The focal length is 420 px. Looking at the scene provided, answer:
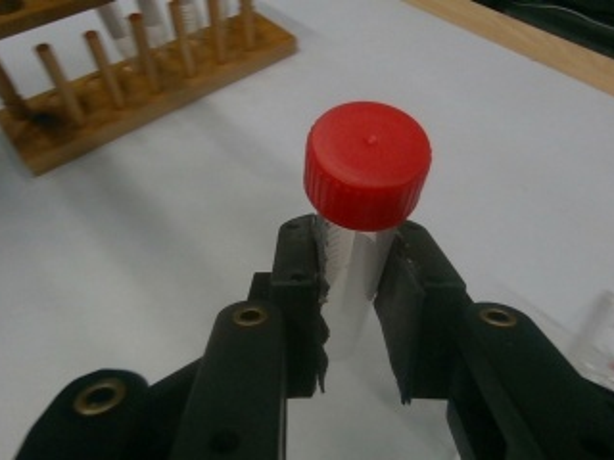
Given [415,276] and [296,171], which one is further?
[296,171]

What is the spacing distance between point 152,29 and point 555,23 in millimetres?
1803

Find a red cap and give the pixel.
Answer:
[367,163]

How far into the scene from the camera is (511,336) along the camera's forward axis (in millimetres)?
66

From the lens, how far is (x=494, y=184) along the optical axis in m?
0.287

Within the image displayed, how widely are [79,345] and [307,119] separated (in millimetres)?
219

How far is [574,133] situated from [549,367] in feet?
1.067

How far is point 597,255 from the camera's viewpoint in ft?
0.833

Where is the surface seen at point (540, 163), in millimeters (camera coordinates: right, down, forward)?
(169, -48, 300)

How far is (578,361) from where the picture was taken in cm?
21.5

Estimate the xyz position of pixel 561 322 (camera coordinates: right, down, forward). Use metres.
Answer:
(0.140, 0.051, 0.228)

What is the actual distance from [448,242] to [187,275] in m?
0.159

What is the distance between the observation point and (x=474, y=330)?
68 millimetres

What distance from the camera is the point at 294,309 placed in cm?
7.8

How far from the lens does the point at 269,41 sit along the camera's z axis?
364 millimetres

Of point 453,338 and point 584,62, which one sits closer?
point 453,338

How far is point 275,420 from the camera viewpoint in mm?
51

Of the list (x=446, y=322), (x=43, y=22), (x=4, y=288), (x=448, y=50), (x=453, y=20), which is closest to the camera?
(x=446, y=322)
